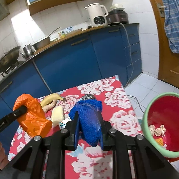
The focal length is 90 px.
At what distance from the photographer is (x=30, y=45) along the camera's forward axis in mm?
730

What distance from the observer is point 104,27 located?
2.067 ft

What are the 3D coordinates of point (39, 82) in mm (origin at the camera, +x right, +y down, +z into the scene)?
(-359, -55, 579)

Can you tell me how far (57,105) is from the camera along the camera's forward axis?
39.2cm

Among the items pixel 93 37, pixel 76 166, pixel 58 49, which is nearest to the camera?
pixel 76 166

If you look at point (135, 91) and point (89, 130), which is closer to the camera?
point (89, 130)

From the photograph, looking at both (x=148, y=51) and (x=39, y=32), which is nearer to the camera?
(x=39, y=32)

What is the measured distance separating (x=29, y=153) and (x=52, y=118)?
11.39 inches

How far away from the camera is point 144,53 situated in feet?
3.33

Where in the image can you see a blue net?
(89,118)

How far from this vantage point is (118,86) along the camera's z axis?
0.37 meters

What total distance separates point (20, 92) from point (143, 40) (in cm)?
145.6

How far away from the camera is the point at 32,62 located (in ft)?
1.64

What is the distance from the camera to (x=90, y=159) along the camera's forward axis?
7.01 inches

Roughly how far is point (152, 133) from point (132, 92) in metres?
0.74

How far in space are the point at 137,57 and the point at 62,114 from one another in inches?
46.95

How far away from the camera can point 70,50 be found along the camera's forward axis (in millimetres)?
604

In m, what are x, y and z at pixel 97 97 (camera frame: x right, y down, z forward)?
(0.030, 0.031, 0.354)
